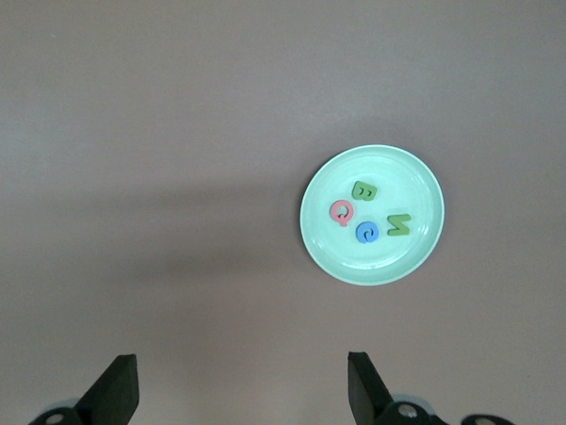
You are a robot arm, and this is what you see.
Question: distance gripper fingertips→the green plate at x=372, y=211? Tell me briefly.
Answer: It's 40.0 cm.

